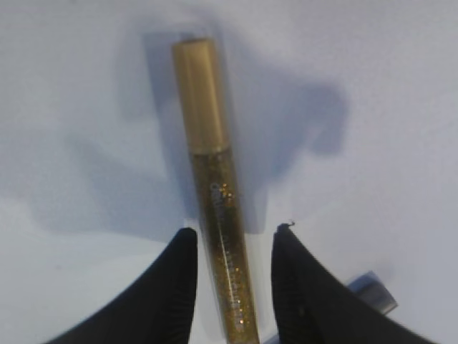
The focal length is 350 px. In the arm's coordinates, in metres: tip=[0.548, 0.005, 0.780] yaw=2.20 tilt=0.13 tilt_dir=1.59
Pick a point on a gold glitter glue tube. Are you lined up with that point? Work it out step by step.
Gold glitter glue tube: at (214, 193)
Where the gripper would land: (235, 248)
Gap right in the picture ≈ -0.008 m
Gap up in the picture ≈ 0.022 m
Picture right, in the arm's axes = (cos(yaw), sin(yaw)) = (cos(2.20), sin(2.20)) = (-0.589, 0.808)
Picture up, in the arm's axes = (-sin(yaw), cos(yaw)) = (-0.808, -0.589)
Move = gap right × picture right + gap up × picture up = -0.008 × (-0.589, 0.808) + 0.022 × (-0.808, -0.589) = (-0.013, -0.019) m
Target = tip + move = (0.548, 0.005) + (-0.013, -0.019) = (0.535, -0.014) m
Length of the move = √((-0.013)² + (-0.019)²) = 0.023 m
Lined up (within 0.02 m)? 0.023 ≥ 0.02, so no
